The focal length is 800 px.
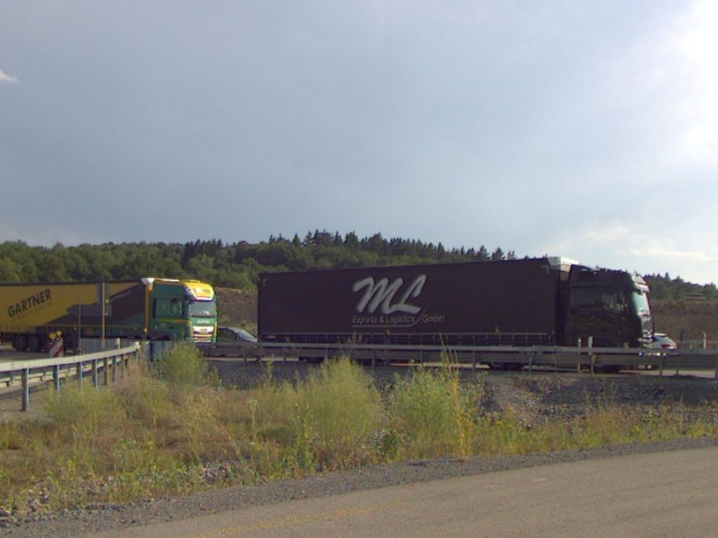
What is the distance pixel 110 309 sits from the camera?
41.5 m

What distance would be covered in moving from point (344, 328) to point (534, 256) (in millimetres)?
8408

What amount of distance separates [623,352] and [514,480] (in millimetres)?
19969

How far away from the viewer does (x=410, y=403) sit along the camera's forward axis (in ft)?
42.9

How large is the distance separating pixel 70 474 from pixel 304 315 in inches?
990

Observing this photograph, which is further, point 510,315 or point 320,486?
point 510,315

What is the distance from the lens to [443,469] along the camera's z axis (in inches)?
334

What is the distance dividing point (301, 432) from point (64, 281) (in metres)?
34.5

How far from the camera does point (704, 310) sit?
166 ft

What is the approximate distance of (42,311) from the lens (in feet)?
145

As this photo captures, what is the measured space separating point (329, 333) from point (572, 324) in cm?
1038

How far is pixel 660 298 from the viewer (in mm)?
52848

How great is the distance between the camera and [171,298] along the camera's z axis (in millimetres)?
40259

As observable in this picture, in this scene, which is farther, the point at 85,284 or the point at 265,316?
the point at 85,284

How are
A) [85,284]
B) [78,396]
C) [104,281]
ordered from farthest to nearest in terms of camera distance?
[85,284]
[104,281]
[78,396]

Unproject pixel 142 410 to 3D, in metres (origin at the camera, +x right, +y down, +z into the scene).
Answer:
(-5.00, 3.13, 17.82)

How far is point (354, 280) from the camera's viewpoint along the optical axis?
112ft

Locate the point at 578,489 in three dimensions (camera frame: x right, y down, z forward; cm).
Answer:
(198, 194, 742)

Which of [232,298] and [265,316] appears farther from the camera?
[232,298]

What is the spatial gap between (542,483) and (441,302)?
81.4 feet

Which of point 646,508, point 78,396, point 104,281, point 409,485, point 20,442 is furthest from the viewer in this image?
point 104,281

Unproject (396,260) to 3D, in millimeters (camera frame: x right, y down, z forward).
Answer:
(1456, -290, 33242)

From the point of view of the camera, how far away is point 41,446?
11297 millimetres
